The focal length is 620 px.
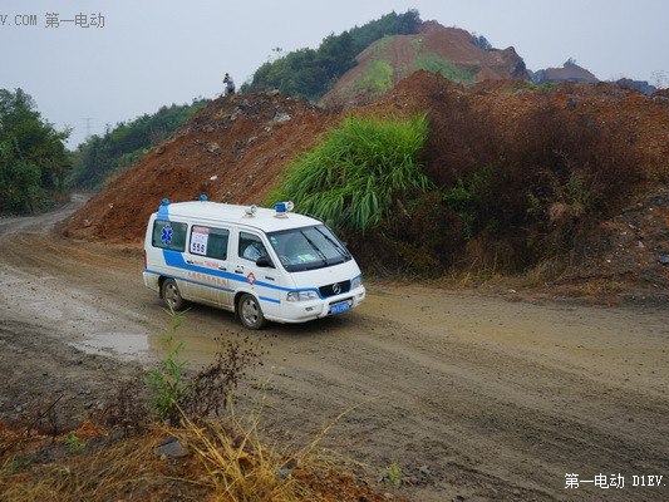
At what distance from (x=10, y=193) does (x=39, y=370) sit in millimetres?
31414

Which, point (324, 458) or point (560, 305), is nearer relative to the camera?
point (324, 458)

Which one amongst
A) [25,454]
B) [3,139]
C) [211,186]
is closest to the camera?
[25,454]

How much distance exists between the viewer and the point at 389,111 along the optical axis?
18.5 metres

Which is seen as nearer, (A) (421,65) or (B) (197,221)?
(B) (197,221)

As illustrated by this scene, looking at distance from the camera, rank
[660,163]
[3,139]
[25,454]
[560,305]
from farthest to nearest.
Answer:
[3,139], [660,163], [560,305], [25,454]

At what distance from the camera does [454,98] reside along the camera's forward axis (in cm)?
1851

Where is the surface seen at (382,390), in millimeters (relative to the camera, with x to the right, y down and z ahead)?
(570, 1671, 7367)

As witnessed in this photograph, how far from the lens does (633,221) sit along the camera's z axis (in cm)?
1249

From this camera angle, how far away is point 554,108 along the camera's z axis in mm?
14432

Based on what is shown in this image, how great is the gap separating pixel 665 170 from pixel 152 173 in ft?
63.7

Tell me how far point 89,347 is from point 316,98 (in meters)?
50.2

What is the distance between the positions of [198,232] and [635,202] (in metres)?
8.91

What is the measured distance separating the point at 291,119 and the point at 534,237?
15266 mm

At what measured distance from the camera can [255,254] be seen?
1006 cm

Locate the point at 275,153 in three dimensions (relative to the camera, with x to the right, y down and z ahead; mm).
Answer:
(-2129, -3511, 22268)

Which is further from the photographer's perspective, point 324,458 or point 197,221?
point 197,221

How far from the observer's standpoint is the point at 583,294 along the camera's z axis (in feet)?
37.3

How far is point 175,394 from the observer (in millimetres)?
5419

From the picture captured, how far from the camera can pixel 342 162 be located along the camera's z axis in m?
15.0

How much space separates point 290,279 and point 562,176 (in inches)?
268

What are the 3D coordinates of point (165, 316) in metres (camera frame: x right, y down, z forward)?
(-3.06, 1.19, 11.14)

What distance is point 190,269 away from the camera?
11.0 meters
